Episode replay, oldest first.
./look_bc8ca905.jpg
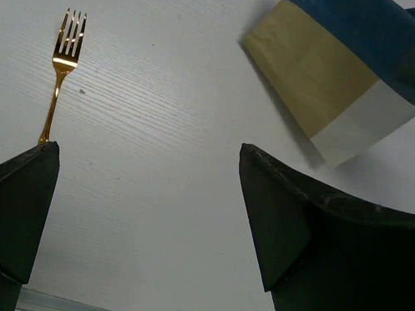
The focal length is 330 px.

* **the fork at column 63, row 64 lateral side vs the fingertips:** Left
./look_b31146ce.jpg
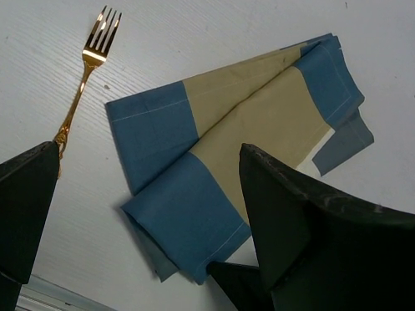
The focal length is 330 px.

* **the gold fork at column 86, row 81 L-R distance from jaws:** Left: 7.6 cm
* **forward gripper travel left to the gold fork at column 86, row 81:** 17.5 cm
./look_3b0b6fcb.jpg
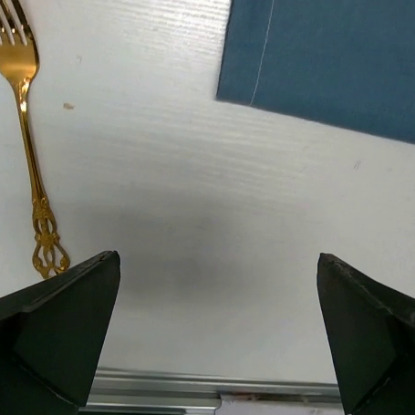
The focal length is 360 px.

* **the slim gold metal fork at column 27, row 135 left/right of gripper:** Left
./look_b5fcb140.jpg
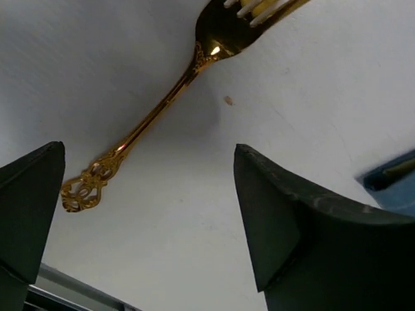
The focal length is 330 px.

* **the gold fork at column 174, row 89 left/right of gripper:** Right
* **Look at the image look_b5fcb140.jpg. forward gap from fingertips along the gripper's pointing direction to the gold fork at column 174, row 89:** 2.6 cm
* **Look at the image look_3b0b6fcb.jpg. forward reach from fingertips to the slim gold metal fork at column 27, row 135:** 10.3 cm
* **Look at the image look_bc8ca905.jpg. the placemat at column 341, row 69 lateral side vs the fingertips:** Right
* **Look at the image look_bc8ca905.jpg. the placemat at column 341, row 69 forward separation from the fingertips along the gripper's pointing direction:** 19.6 cm
